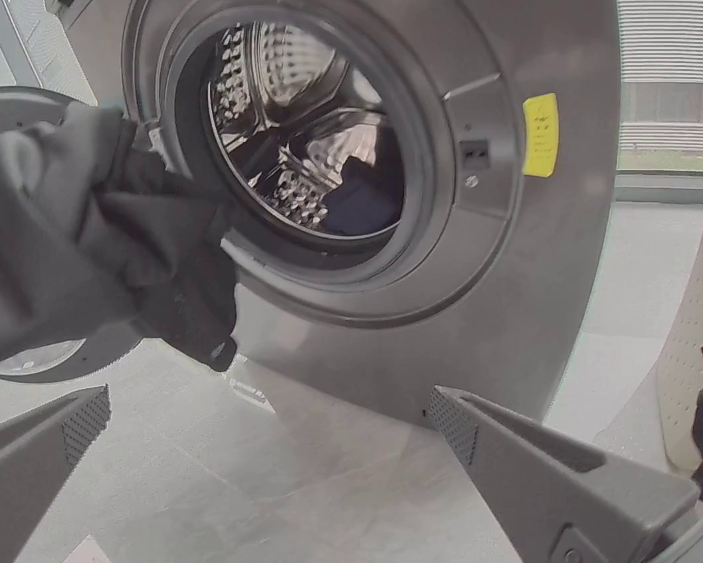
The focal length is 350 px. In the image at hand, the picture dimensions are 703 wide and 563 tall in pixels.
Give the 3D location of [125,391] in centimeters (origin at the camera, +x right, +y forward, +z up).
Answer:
(-52.0, 70.6, -28.7)

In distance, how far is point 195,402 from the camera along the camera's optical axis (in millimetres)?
668

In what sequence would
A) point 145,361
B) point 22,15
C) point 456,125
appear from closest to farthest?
point 456,125, point 145,361, point 22,15

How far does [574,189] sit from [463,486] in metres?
0.44

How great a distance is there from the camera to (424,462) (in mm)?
524

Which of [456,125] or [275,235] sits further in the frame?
[275,235]

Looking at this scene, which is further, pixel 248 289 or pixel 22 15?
pixel 22 15

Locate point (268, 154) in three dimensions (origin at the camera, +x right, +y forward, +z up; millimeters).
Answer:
(-151, 610, 240)

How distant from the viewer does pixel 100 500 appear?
505 millimetres

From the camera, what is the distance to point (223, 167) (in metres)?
0.43

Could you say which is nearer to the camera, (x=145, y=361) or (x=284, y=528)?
(x=284, y=528)

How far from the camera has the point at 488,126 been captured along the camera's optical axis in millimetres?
219

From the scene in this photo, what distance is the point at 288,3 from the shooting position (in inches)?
7.80

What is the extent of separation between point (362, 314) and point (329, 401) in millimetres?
279

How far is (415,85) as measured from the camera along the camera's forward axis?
220mm

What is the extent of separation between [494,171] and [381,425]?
46.9 centimetres

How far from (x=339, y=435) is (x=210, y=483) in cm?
23.8

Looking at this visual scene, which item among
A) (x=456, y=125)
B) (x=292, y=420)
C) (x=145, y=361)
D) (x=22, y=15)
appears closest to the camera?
(x=456, y=125)

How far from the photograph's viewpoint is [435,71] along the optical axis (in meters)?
0.21

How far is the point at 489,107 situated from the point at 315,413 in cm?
56.1

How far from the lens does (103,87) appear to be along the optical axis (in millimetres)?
333

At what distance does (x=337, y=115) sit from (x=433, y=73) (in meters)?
0.39

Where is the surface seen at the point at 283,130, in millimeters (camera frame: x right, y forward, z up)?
(-126, 628, 296)
